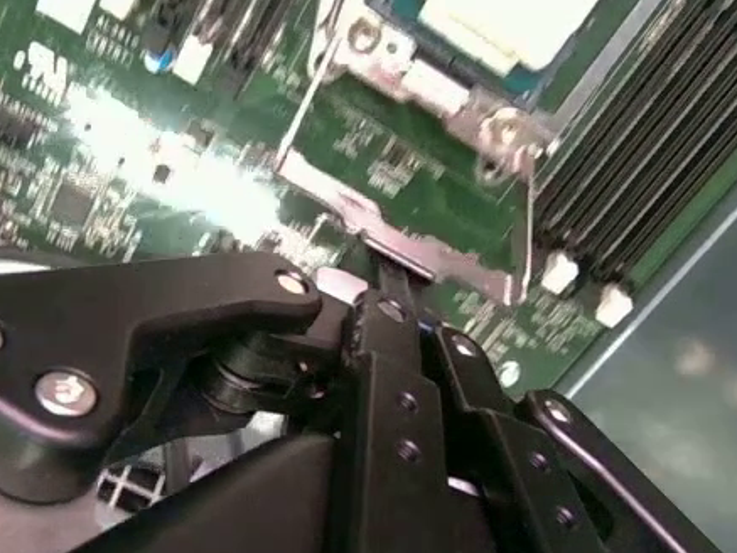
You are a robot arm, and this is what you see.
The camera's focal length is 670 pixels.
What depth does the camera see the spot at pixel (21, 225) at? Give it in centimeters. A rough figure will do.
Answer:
The depth is 20 centimetres.
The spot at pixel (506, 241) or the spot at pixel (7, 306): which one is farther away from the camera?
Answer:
The spot at pixel (506, 241), it's more distant.
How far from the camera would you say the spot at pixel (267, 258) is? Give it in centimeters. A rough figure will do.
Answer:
It's roughly 12 centimetres from the lens.
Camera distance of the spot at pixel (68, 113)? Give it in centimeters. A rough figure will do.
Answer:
About 19 centimetres.
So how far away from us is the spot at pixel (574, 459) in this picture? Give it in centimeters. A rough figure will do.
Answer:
Roughly 11 centimetres from the viewpoint.
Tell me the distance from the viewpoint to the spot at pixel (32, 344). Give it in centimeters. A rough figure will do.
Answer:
It's 7 centimetres away.
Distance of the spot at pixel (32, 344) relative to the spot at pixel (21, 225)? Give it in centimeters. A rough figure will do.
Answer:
Looks like 15 centimetres.
